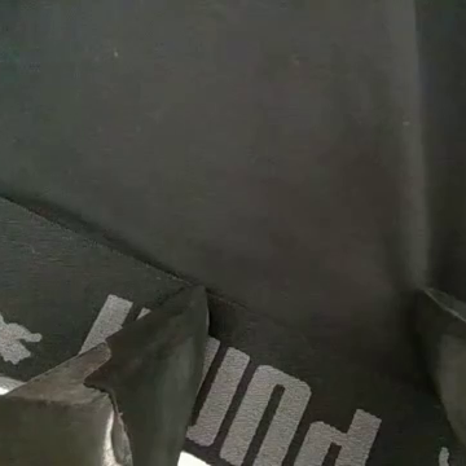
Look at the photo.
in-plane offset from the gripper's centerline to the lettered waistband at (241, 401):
Left: 18 millimeters / down: 19 millimeters.
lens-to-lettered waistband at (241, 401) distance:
105 millimeters.
